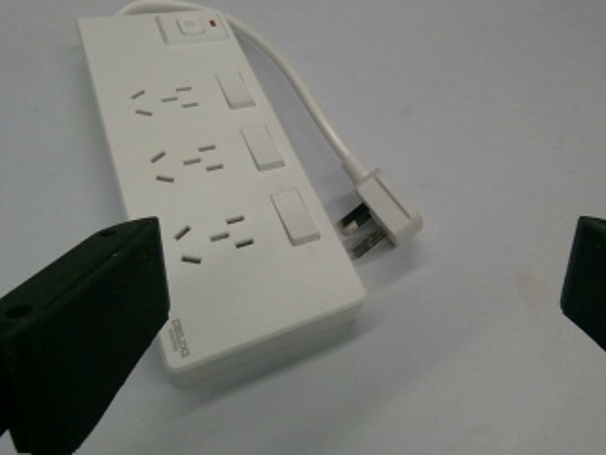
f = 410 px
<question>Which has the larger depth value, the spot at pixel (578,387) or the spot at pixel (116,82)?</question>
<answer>The spot at pixel (116,82)</answer>
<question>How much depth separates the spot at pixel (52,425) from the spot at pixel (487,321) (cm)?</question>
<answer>Around 14.1 cm</answer>
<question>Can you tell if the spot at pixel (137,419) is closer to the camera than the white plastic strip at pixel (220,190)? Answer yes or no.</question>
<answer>Yes</answer>
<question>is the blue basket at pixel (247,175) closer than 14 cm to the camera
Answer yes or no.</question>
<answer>I don't see any blue basket in this image.</answer>
